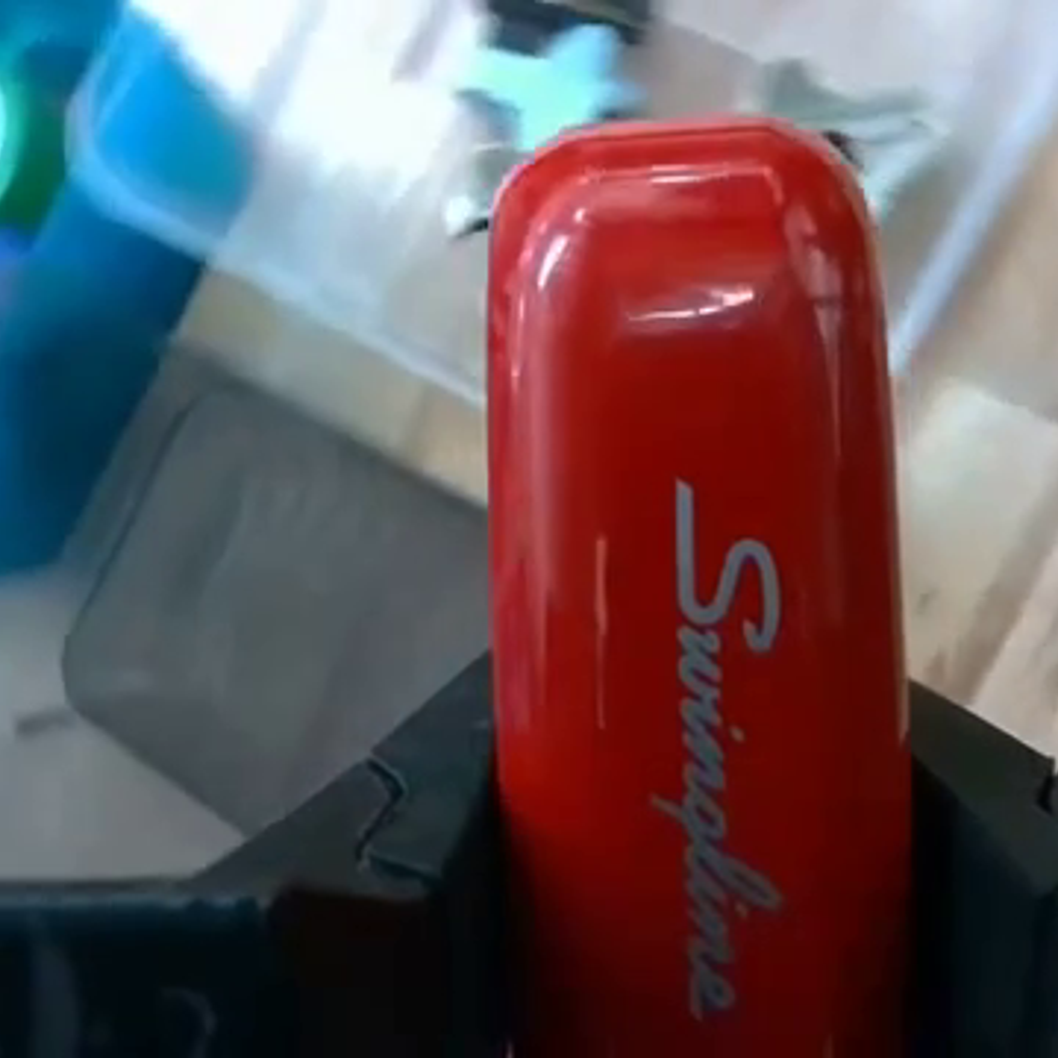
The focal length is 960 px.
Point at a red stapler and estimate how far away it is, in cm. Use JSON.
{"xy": [700, 556], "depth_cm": 6.3}
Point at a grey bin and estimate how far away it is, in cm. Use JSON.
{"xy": [201, 589], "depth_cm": 29.9}
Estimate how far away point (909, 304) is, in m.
0.257
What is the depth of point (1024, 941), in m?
0.061
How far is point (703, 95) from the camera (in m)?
0.274
